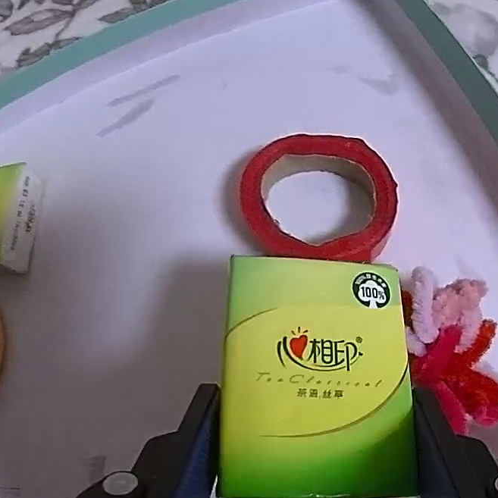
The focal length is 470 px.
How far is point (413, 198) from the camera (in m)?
0.176
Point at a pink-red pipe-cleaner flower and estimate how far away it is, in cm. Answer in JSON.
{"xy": [453, 345], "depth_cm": 13.9}
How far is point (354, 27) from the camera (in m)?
0.206
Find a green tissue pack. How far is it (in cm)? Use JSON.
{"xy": [317, 375], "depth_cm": 10.4}
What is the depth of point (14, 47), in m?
0.232
